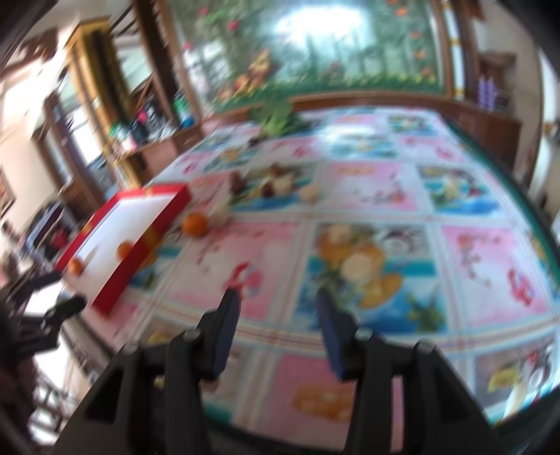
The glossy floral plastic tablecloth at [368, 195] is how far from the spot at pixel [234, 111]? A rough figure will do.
131 cm
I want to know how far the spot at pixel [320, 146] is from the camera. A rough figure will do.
38 cm
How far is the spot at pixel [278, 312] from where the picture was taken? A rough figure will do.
16 cm
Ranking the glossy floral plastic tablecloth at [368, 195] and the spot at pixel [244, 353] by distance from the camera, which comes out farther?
the glossy floral plastic tablecloth at [368, 195]
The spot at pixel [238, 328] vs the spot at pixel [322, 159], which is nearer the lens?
the spot at pixel [238, 328]
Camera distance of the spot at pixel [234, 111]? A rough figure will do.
122 cm
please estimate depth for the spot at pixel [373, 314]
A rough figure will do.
14 cm
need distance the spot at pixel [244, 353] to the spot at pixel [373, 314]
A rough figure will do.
10 cm
